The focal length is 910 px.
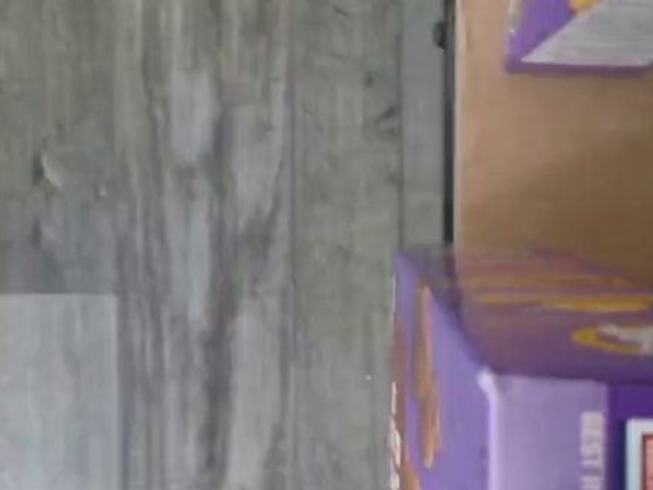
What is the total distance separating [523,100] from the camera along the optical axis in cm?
32.4

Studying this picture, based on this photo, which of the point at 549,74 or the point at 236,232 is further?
the point at 236,232

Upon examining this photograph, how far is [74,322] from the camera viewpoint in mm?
399

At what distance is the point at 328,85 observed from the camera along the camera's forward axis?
0.39 m

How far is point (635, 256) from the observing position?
0.33 meters

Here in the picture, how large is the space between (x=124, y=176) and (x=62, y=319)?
0.220ft

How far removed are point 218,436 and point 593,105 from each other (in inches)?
8.28

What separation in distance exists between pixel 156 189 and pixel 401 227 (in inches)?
4.21

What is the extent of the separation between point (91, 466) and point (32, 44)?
18.2 centimetres

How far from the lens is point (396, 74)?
0.39 m

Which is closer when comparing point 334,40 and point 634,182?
point 634,182

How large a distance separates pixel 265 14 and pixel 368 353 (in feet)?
0.50

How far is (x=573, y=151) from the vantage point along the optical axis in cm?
32.4

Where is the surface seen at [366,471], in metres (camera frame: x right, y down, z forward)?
(0.018, 0.099, 0.402)

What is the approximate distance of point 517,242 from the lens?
32.7cm

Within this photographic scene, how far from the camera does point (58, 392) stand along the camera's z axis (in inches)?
15.77

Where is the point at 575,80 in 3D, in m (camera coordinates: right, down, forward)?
(0.089, -0.059, 0.322)

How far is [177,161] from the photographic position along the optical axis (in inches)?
15.55

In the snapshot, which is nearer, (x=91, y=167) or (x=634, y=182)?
(x=634, y=182)

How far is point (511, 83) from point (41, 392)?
23.7 cm

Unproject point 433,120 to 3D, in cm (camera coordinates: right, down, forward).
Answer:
(4.6, -5.4, 39.4)
